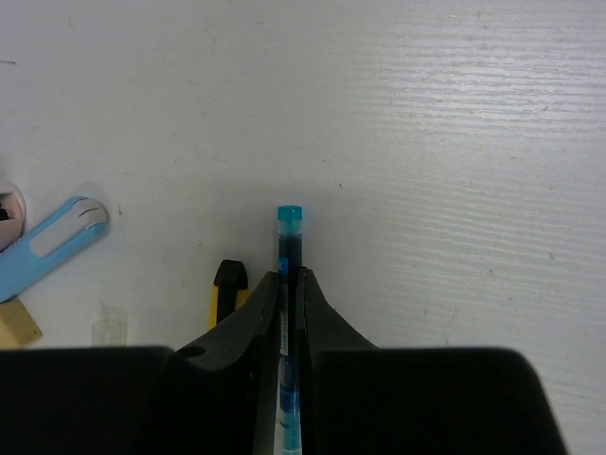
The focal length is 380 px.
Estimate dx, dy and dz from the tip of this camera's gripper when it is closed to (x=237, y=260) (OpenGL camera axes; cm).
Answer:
(-2.3, 0.7, -0.7)

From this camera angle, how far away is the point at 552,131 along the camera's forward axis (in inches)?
5.05

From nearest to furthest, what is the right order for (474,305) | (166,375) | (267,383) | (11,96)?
(166,375)
(267,383)
(474,305)
(11,96)

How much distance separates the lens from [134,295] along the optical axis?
0.17m

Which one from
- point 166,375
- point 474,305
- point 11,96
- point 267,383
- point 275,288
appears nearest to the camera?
point 166,375

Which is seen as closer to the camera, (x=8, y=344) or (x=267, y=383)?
(x=267, y=383)

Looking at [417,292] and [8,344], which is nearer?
[417,292]

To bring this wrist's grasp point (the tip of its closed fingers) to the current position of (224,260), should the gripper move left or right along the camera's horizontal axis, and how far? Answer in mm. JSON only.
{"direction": "left", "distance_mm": 27}

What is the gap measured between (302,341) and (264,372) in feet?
0.04

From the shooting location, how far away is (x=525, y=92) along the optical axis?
0.13 m

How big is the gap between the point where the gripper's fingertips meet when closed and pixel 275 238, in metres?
0.02

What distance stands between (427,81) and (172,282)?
130 millimetres

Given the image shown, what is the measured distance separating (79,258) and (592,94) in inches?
8.38

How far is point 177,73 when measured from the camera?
148 millimetres

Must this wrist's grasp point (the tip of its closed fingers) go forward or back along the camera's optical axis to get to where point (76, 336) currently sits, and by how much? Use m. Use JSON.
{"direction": "forward", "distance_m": 0.027}

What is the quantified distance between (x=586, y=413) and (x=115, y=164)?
213 millimetres

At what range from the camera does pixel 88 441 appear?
29mm

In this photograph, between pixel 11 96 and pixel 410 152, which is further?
pixel 11 96

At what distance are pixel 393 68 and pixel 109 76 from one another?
0.11 metres

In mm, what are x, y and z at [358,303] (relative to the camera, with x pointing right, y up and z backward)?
(21, -29, -150)

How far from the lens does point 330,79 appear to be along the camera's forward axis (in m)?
0.14

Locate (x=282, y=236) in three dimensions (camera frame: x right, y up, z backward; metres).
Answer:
(-0.009, -0.002, -0.146)

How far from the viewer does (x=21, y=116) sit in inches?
6.43

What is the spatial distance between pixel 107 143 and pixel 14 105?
48mm

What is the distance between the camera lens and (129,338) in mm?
171

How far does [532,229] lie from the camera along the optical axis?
134 mm

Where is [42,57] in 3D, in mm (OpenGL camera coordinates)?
(-112, 73, -157)
